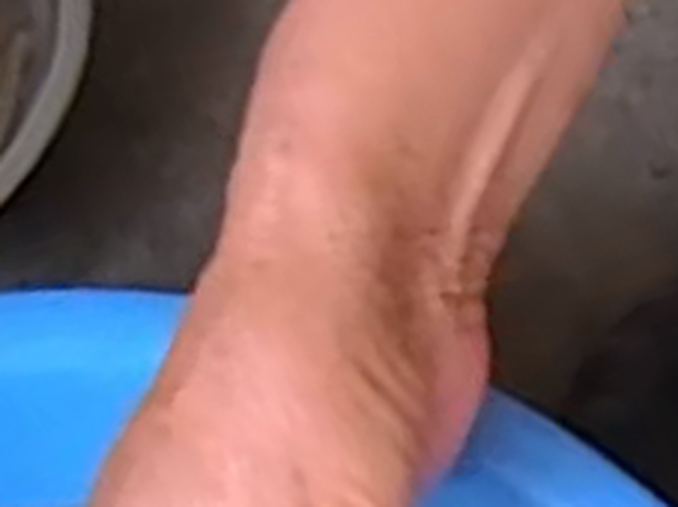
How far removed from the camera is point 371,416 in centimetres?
29.0

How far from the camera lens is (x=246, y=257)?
0.298 metres

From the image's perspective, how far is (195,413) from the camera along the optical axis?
0.950ft

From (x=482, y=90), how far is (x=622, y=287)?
229 mm

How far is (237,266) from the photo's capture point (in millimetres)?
299

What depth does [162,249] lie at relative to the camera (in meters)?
0.548

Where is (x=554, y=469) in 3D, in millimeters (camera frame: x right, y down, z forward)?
(46, 47, 393)

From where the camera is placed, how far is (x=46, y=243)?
21.28 inches

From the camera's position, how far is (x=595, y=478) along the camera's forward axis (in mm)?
389

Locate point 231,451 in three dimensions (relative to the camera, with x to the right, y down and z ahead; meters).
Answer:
(-0.017, 0.032, 0.286)

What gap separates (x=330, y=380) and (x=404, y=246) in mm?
30

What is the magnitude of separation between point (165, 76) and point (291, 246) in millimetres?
298

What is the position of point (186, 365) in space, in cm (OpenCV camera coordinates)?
(-2.6, 1.9, 29.6)

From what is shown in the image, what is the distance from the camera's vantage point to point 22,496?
1.395ft

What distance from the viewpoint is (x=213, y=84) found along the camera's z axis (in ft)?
1.910

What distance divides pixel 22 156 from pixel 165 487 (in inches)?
7.91
